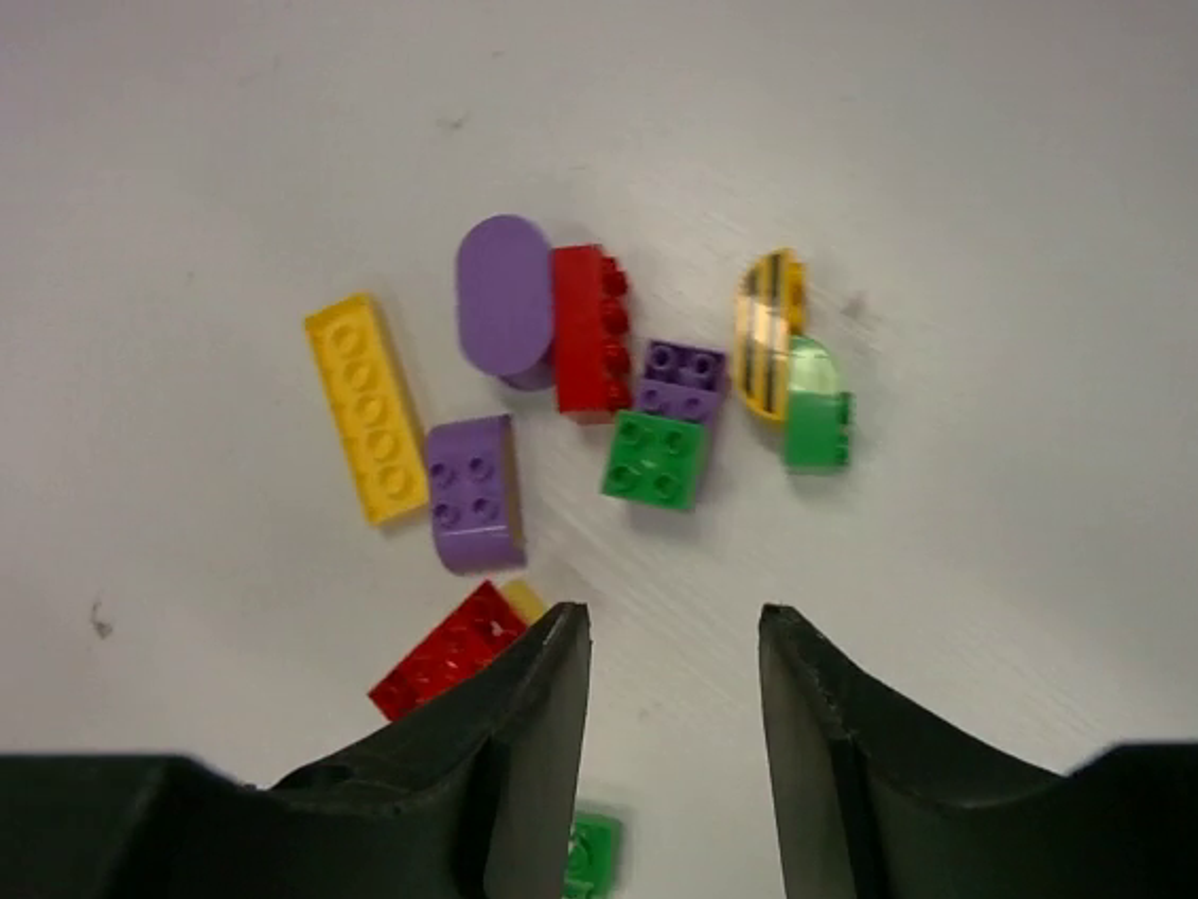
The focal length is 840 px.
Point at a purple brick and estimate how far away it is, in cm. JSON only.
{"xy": [469, 454], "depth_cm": 32.6}
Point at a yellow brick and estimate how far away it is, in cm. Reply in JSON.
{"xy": [361, 376], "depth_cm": 34.9}
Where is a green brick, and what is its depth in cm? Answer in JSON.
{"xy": [658, 454], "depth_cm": 29.5}
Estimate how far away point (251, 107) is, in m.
0.376
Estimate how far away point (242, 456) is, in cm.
36.3
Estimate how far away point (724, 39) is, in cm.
34.2
